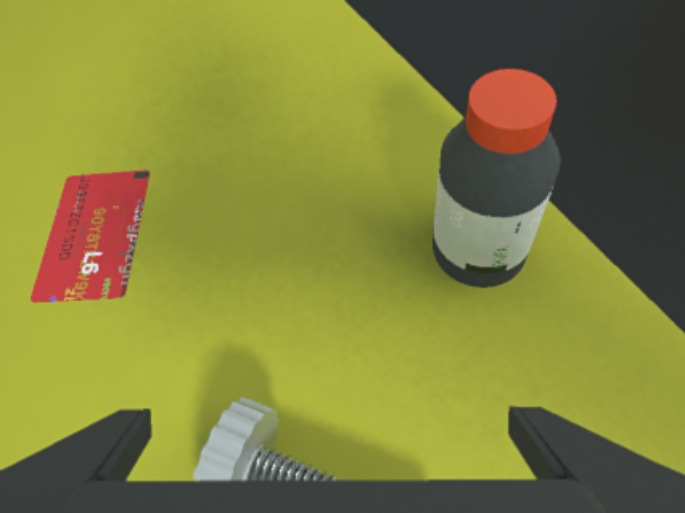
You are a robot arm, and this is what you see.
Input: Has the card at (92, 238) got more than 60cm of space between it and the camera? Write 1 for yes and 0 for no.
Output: 0
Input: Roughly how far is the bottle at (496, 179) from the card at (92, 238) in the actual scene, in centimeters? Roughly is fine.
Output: 23
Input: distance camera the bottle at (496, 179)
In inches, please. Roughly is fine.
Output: 9
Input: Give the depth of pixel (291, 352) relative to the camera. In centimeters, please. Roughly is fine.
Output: 28
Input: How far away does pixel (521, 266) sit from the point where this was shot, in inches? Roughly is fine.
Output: 11
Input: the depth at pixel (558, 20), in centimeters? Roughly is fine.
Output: 153
